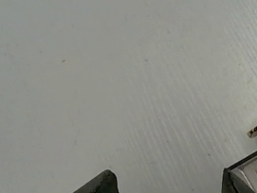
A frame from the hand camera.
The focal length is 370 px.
Seen from the camera, the point at (7, 171) lies at a depth of 32.9 cm.
Looking through the camera, the point at (85, 109) is about 30.9 cm away.
The point at (197, 43) and the point at (26, 68) differ in depth, and the closer of them is the point at (197, 43).
As for the point at (111, 183) and the point at (110, 157), the farther away is the point at (110, 157).
A straight line from the point at (110, 157) to the point at (238, 117) would be 10.4 cm long.
The point at (238, 117) sits 26.1 cm from the camera.
Between the point at (85, 109) and the point at (197, 43), the distance is 10.4 cm.
